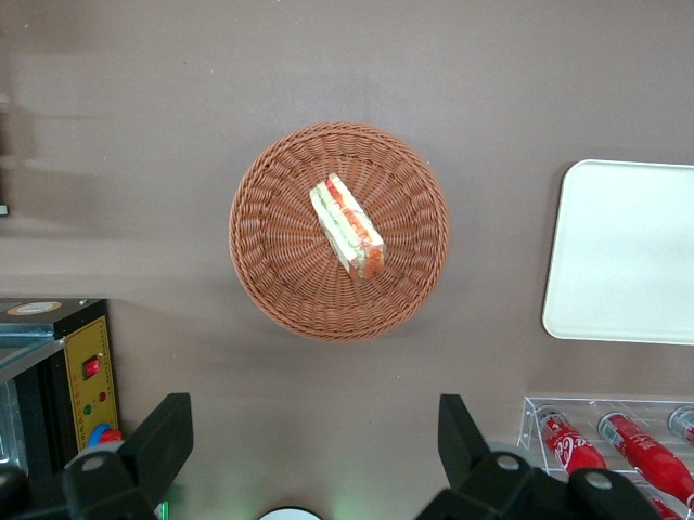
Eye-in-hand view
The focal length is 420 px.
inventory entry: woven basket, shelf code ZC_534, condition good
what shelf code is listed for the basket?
ZC_534
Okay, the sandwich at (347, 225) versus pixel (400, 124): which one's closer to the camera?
It looks like the sandwich at (347, 225) is nearer.
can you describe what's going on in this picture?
a wrapped sandwich sits in a round woven basket on a grey surface, with a white rectangular tray off to the right. there's a black and yellow appliance at the lower left and a clear bin of red bottles at the lower right. two black gripper fingers reach in from the bottom edge.
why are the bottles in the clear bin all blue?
they're not blue, they're red
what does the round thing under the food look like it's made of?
woven wicker or rattan
